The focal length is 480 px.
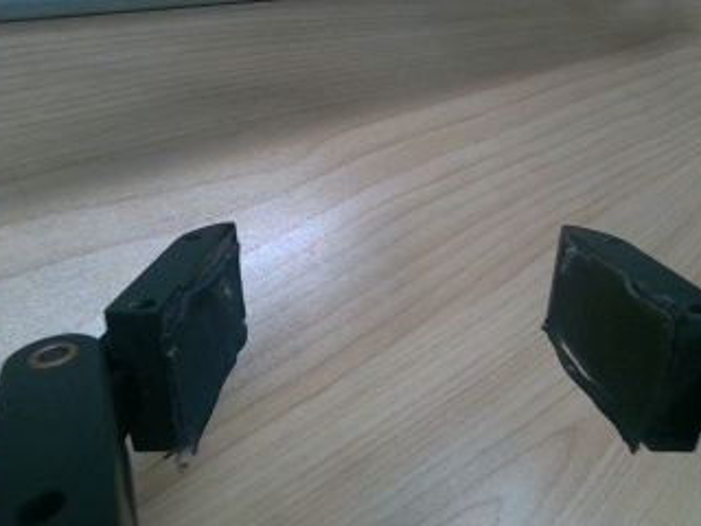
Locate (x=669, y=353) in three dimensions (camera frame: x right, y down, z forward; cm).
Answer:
(4.9, 1.4, 7.1)

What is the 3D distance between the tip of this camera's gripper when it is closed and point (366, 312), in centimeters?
3.7

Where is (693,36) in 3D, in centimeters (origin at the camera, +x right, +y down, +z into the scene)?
(24.3, -16.1, 32.5)

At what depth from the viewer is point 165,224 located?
0.445ft

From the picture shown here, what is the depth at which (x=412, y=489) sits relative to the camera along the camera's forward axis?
5.17 inches

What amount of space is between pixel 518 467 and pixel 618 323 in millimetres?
83

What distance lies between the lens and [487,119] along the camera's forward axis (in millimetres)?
205

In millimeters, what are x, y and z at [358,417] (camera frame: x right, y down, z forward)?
(2, 43, 134)

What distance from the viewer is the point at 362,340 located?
0.14m

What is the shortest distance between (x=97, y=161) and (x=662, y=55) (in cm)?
33.1

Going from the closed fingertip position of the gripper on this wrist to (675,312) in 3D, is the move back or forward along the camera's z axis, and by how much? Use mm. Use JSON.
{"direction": "back", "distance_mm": 43}

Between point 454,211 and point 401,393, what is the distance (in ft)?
0.24

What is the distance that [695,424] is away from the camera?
0.242 ft

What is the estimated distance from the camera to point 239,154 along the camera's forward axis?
0.503 ft

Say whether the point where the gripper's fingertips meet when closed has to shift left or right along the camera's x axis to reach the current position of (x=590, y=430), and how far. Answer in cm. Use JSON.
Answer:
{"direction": "right", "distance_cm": 6.9}

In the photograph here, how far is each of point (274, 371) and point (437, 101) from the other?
0.430 ft

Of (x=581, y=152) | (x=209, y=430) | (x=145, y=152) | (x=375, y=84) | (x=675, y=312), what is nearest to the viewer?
(x=675, y=312)

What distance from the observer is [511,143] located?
0.20m

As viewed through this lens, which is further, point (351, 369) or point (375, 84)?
point (375, 84)

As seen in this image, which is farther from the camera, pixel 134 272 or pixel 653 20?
pixel 653 20

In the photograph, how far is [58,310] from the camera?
11.8 cm

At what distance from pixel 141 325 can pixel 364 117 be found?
13.2 cm

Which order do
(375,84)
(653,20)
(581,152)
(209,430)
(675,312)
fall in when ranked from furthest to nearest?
(653,20) → (581,152) → (375,84) → (209,430) → (675,312)

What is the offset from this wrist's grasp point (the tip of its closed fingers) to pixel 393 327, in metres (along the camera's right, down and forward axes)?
(0.000, 0.013, 0.036)

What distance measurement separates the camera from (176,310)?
2.92 inches

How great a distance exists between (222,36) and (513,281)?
137 mm

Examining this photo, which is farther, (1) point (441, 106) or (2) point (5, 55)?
(1) point (441, 106)
